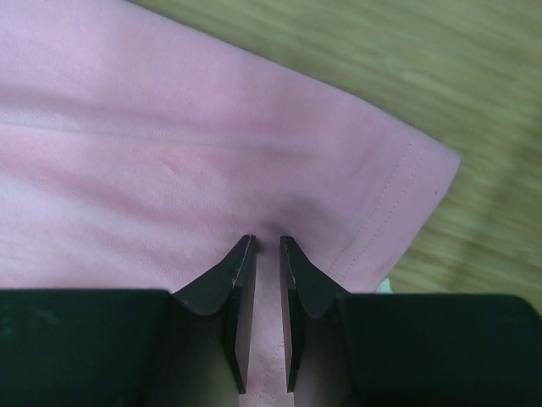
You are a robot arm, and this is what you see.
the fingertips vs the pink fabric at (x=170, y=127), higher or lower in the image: Lower
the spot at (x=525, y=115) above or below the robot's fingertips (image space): Above
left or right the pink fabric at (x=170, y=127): Left
